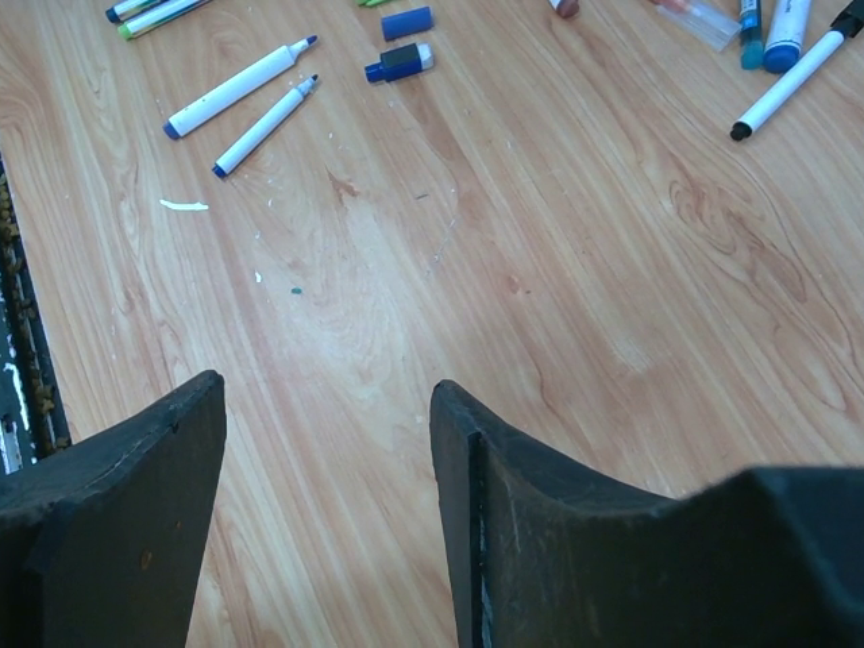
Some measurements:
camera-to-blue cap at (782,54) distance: 29.0 centimeters
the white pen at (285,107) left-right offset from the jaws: 3.4 centimeters left
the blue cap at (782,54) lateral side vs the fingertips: right
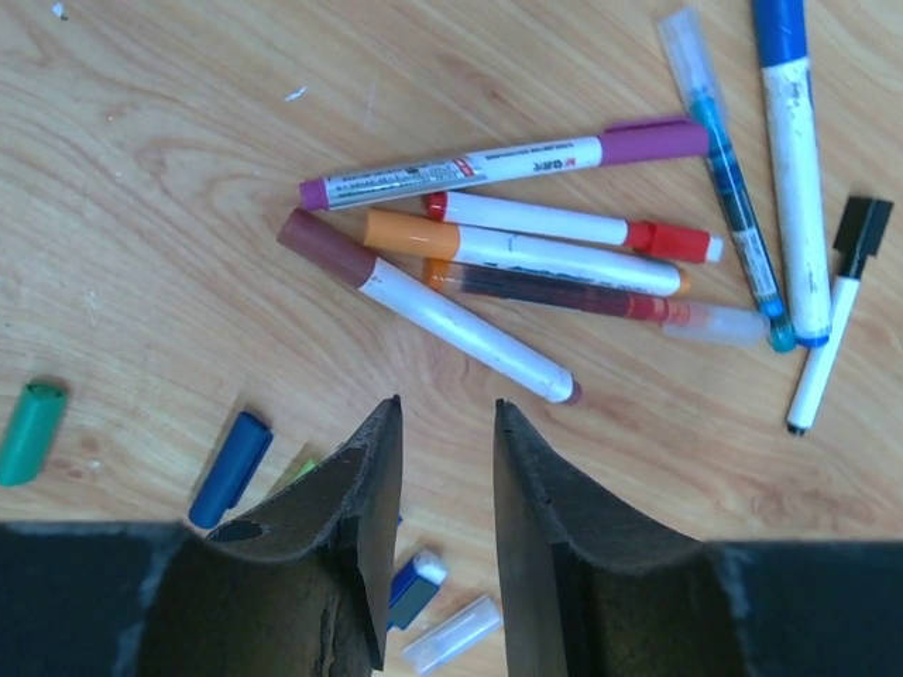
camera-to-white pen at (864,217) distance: 24.3 centimeters
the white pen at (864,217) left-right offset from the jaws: 16.6 centimeters right
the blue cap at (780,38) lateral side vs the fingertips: right
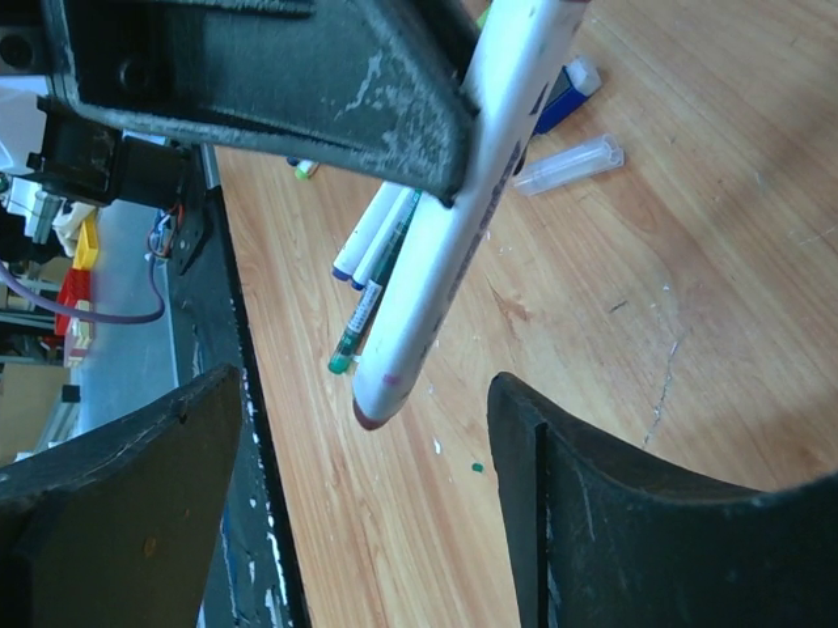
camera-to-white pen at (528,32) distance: 7.5 centimeters
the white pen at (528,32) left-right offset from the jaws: 2.5 centimeters right
